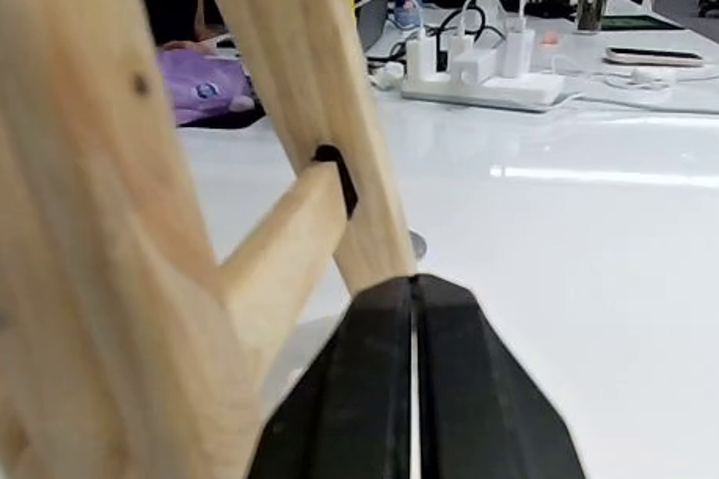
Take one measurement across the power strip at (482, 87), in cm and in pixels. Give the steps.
Actual span: about 22.0 cm
Endpoints: (404, 81), (559, 94)
Span in the image = sqrt((559 - 404)^2 + (94 - 81)^2) = 156 px
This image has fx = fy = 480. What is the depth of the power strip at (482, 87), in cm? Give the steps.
Distance from the camera = focal length * actual span / span in the image = 480 * 22.0 / 156 = 67.7 cm
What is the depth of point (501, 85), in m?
0.659
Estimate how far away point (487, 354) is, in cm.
7.0
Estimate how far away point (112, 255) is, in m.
0.080
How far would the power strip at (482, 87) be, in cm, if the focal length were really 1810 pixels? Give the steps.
Distance from the camera = focal length * actual span / span in the image = 1810 * 22.0 / 156 = 255.3 cm
